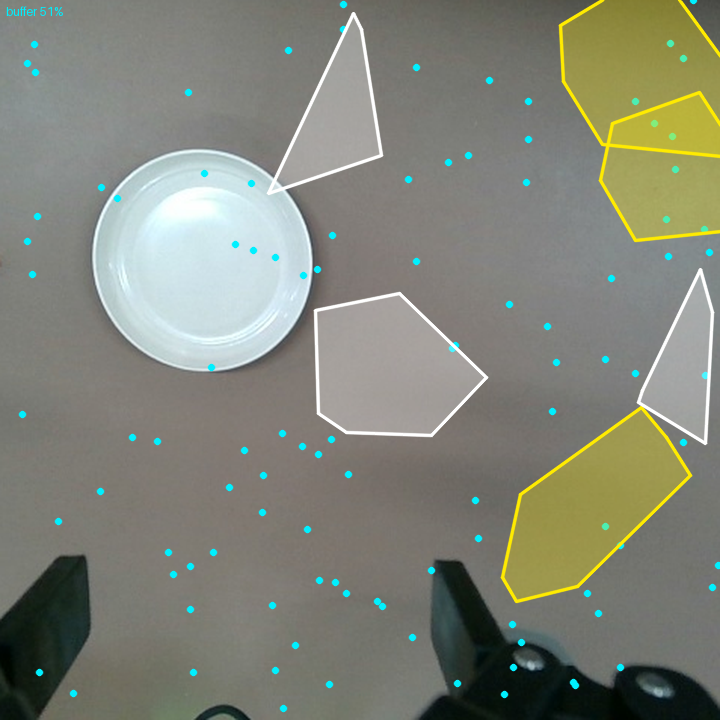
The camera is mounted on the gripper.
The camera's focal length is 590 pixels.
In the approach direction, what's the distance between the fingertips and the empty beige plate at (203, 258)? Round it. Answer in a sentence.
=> The approach depth from the fingertips to the empty beige plate at (203, 258) is about 40 centimetres.
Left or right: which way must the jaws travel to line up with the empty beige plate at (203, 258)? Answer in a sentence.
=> Compared with the jaws, the empty beige plate at (203, 258) is off to the left.
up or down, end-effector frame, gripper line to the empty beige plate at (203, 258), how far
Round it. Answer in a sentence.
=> In the eye-in-hand camera, the up/down gap between the gripper's aim and the empty beige plate at (203, 258) is 11 centimetres up.
